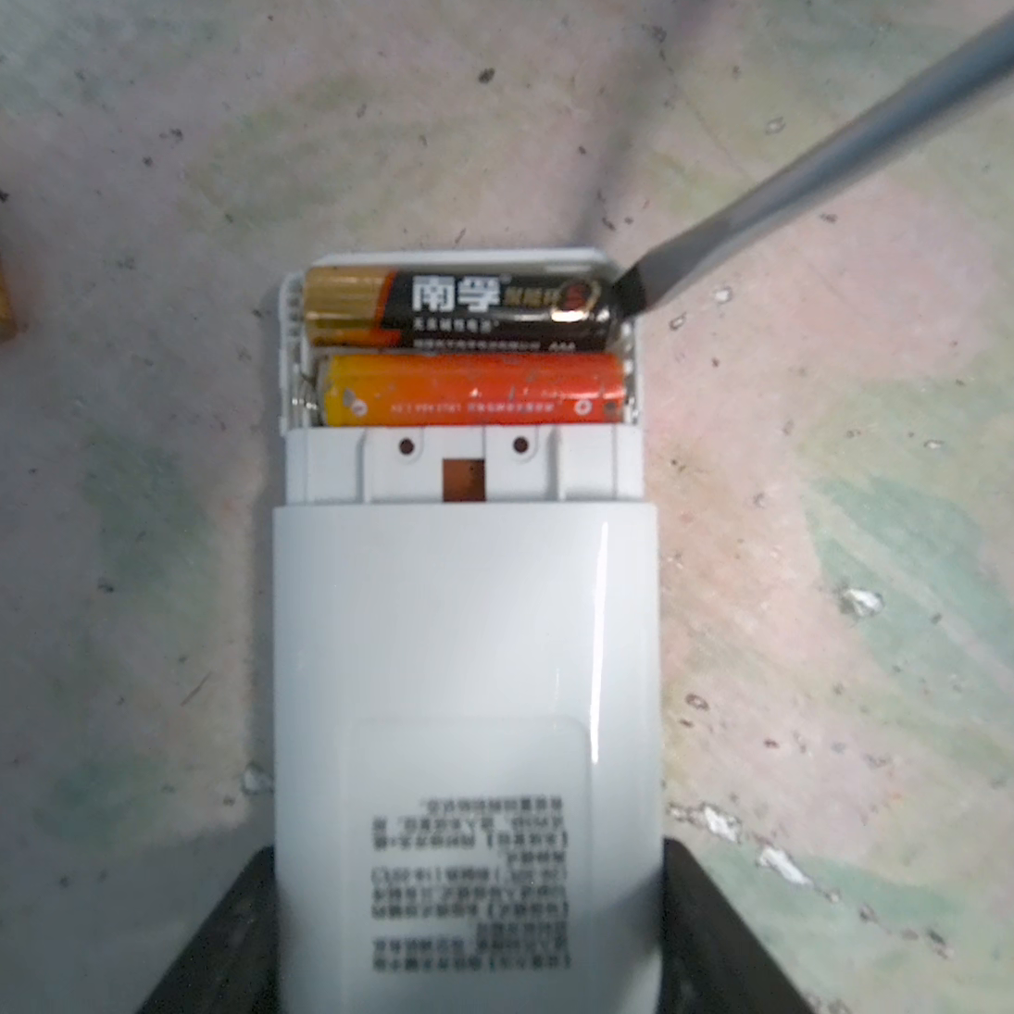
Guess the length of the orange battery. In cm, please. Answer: 4.3
